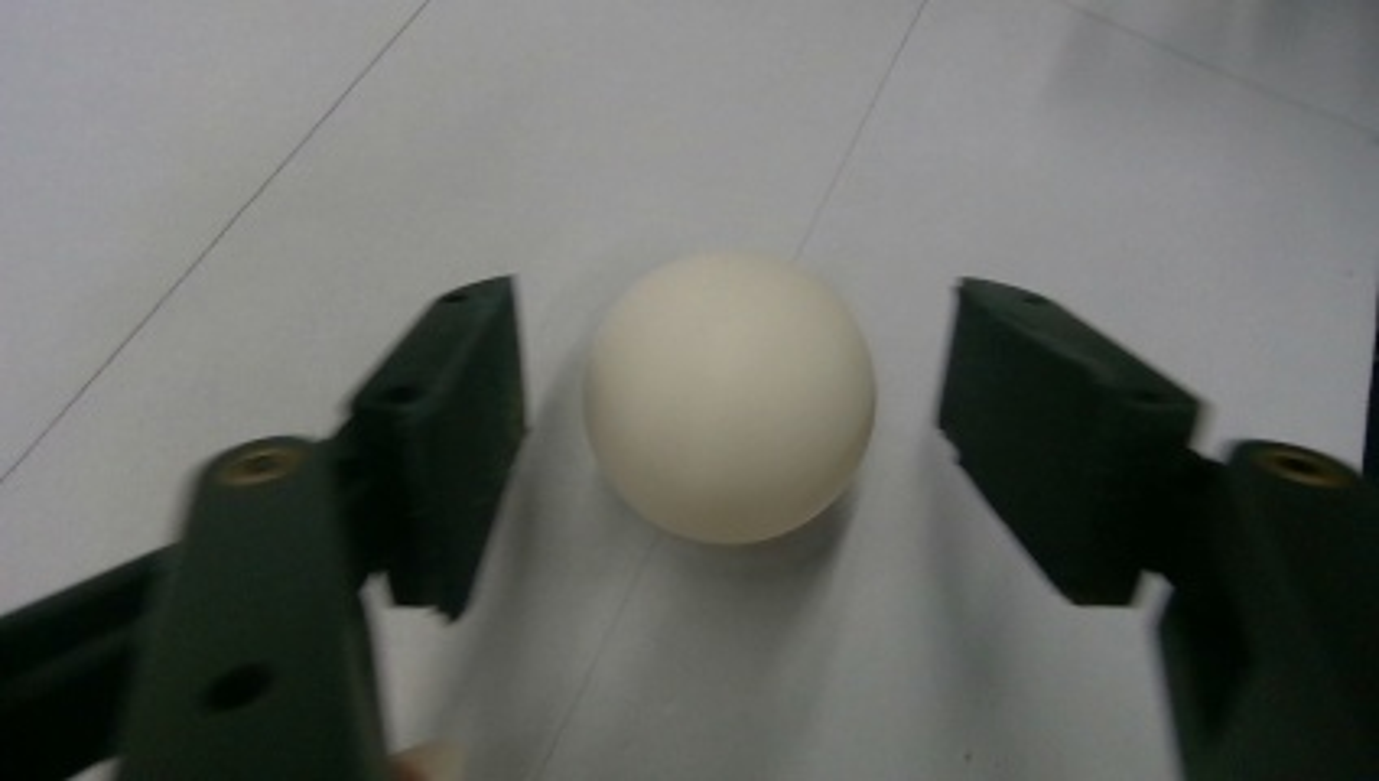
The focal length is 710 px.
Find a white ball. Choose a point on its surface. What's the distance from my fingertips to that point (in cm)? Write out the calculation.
Where the fingertips would meet: pixel (719, 359), depth ≈ 10.8 cm
White ball: pixel (730, 382), depth ≈ 8.3 cm
Ahead = object depth − fingertip depth = 8.3 − 10.8 = -2.5 cm
Right of the fingertips ≈ 0.0 cm
Down from the fingertips ≈ 0.4 cm
Straight-line distance = √(ahead² + right² + down²) = √((-2.5)² + 0.0² + 0.4²) = 2.5 cm
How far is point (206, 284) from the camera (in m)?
0.118
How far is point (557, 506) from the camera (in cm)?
11.1
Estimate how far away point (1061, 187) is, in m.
0.144
